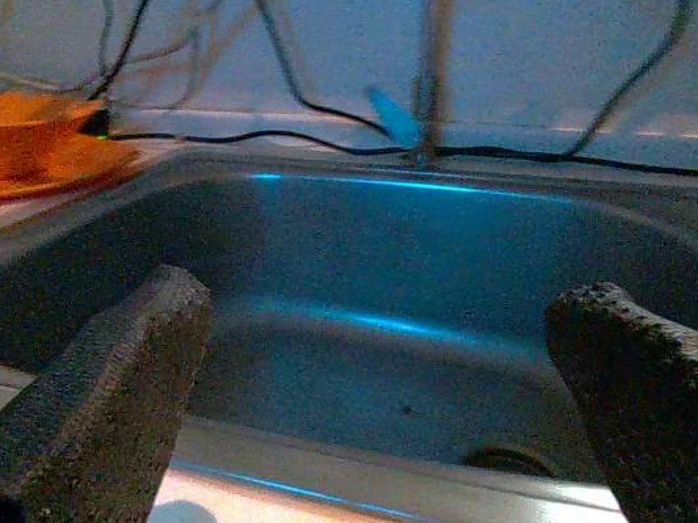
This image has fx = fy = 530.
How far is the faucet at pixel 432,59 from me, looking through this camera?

approx. 48.4 centimeters

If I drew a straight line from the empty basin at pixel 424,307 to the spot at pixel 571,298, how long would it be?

approx. 42.3 centimeters

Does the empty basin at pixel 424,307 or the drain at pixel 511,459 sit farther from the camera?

the empty basin

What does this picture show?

Two dark, textured gripper fingers are held over an empty metal sink, with cables running along the wall behind it and an orange item to the left.

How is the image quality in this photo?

Dim, grainy and slightly blurry

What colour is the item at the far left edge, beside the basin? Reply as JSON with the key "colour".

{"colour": "orange"}

